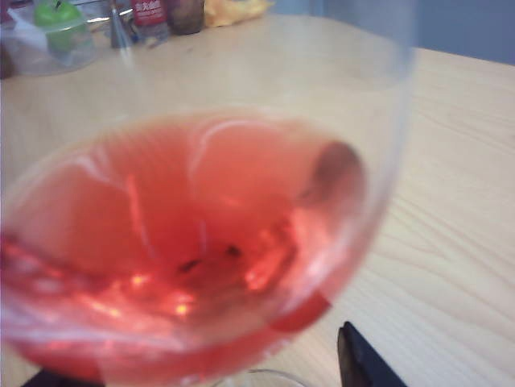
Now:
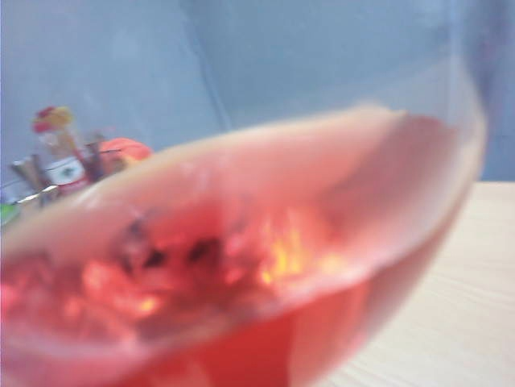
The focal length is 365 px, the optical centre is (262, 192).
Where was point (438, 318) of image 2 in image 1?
out of view
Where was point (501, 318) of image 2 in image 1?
out of view
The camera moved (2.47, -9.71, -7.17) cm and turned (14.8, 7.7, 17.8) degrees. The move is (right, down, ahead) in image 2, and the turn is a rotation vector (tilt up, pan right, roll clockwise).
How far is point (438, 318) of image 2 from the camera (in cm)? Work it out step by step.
Same point in image 1: out of view, so can't triangulate
Estimated depth ≈ 33.2 cm
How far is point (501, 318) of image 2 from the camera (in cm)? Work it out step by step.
Same point in image 1: out of view, so can't triangulate
Estimated depth ≈ 31.1 cm
